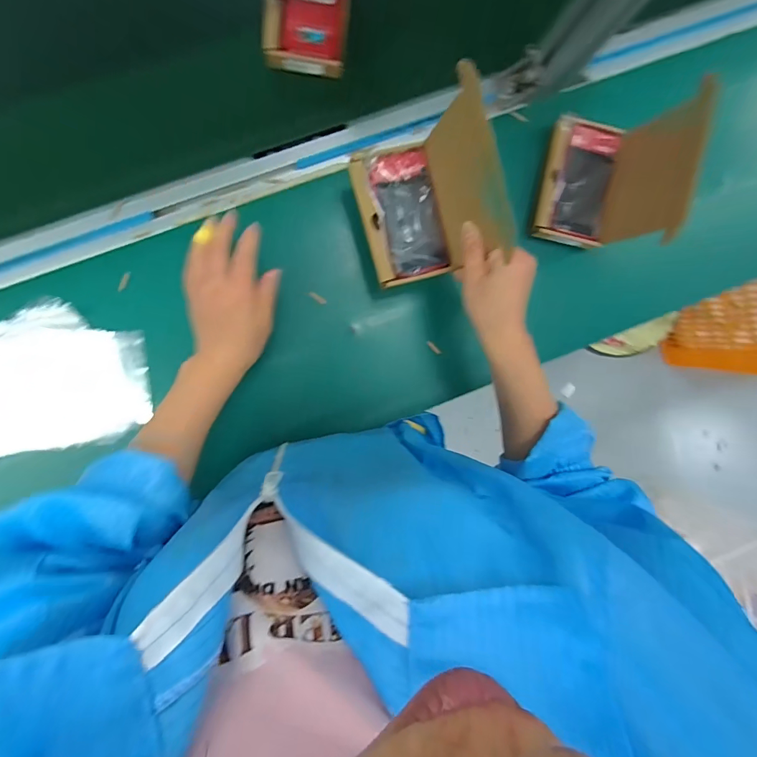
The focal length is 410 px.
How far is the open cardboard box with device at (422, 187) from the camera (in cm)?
38.2
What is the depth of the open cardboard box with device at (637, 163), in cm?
44.6
